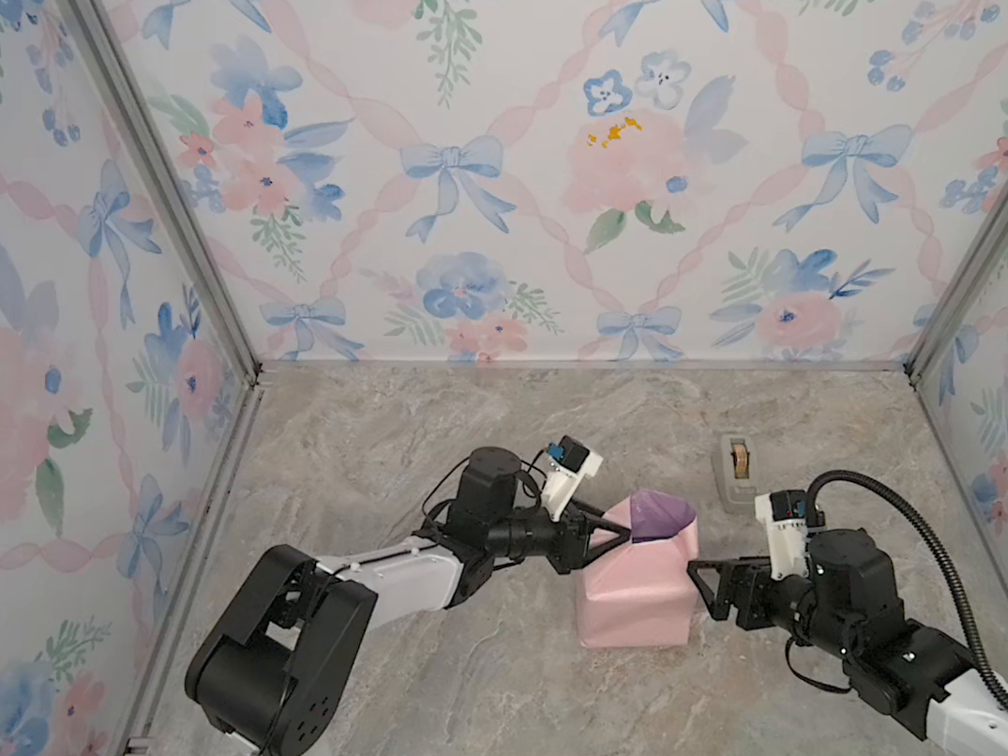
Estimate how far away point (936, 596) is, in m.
0.97
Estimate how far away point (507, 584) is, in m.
0.98
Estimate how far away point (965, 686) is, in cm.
56.2
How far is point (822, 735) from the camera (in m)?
0.85
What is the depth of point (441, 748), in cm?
83.7
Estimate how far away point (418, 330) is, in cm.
123.2
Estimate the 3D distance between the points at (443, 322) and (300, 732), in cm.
84.3
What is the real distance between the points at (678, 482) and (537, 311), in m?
0.38
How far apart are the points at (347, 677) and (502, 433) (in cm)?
67.2
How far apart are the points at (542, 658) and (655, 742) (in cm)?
17.2
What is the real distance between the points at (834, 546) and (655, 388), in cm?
61.8
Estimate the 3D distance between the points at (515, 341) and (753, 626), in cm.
69.4
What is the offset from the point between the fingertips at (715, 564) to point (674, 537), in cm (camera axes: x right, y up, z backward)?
-4.5, 2.8, -2.2
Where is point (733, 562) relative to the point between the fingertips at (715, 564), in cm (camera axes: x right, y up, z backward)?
-0.5, 1.9, 9.8
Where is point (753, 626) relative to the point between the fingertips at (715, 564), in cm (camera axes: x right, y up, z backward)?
1.5, -4.7, 9.8
